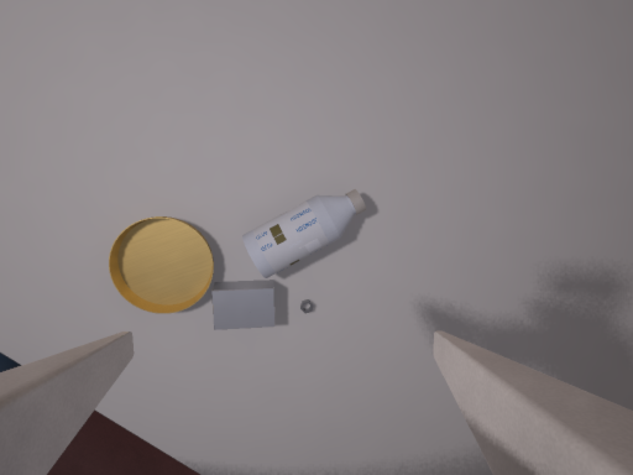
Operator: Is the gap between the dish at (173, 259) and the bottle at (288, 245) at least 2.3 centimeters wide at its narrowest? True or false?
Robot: true
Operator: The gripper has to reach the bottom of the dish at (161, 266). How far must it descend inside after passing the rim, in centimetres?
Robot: 2.0 centimeters
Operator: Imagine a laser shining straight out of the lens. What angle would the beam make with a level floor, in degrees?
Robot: 76 deg
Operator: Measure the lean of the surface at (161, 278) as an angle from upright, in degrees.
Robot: 90 deg
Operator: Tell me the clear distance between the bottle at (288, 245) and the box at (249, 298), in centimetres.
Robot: 1.4 centimeters
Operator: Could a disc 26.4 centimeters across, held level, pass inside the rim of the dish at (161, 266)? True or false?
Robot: false
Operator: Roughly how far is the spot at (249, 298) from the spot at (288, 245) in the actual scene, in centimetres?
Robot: 9.4 centimeters
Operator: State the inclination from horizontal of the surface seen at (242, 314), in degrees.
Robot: 0 deg
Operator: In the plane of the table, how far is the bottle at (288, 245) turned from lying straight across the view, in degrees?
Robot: 28 deg
